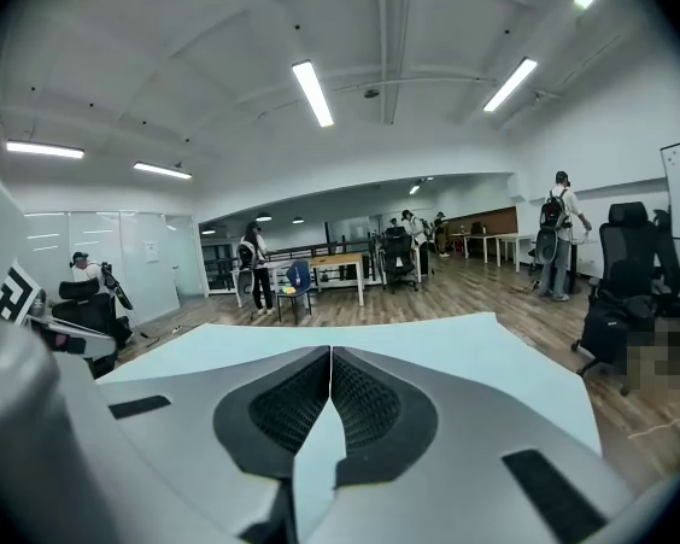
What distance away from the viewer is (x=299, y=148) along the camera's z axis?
3335 mm

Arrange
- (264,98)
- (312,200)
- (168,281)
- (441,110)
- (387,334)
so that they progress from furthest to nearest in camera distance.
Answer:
(312,200) > (168,281) > (441,110) > (264,98) > (387,334)

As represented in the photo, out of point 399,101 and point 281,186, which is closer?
point 399,101

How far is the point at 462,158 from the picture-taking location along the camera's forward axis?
9.532 feet

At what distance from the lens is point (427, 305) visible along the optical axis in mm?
2371

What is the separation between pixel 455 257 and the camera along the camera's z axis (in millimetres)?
5278

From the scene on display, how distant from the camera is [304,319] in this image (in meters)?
2.524

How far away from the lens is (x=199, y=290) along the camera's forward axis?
419.3 centimetres

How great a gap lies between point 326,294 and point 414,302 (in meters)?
1.656

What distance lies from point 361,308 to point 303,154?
3.254 meters

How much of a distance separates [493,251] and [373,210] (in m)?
3.607

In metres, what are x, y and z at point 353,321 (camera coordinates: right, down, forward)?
(0.176, 0.626, 2.276)

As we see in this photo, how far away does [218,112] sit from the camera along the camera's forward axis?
2.111 metres

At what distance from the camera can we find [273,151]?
3.406 meters

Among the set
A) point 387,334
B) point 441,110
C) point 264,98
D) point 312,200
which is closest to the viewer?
point 387,334

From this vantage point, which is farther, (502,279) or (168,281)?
(168,281)

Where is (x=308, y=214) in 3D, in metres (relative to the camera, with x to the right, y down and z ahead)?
(-0.963, -1.748, 5.290)

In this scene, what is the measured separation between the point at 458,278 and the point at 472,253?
8.586ft

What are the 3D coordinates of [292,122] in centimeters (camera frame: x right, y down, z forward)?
(-90.7, -289.3, 283.4)

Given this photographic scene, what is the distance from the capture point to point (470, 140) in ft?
9.074

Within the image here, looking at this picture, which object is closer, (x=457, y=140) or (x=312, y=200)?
(x=457, y=140)

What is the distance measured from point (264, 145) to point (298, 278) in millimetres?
3208

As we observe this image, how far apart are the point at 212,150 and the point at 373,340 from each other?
16.053 feet
